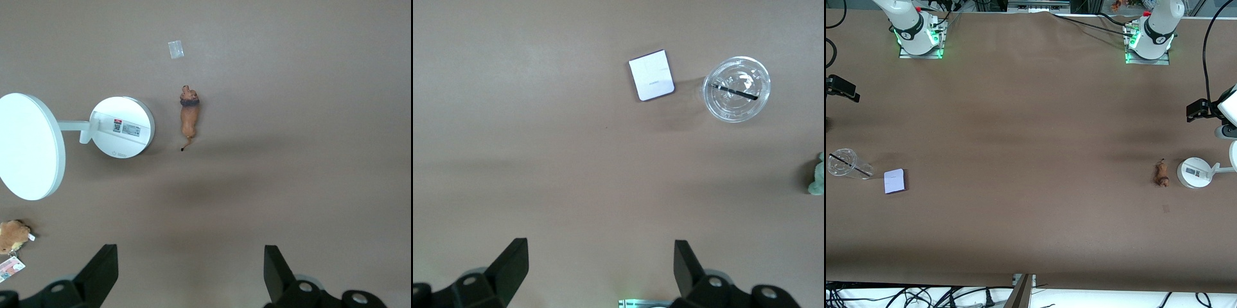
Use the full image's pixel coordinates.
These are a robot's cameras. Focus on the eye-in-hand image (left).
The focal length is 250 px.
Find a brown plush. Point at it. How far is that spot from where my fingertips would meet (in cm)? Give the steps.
Where the fingertips would meet: at (191, 251), depth ≈ 16.4 cm
Brown plush: at (12, 235), depth ≈ 53.3 cm
Ahead = object depth - fingertip depth = 53.3 - 16.4 = 36.9 cm
Right of the fingertips ≈ -40.9 cm
Down from the fingertips ≈ 10.9 cm
Straight-line distance = √(ahead² + right² + down²) = √(36.9² + (-40.9)² + 10.9²) = 56.2 cm
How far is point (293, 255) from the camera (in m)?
0.574
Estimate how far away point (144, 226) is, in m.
0.557
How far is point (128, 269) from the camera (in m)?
0.585
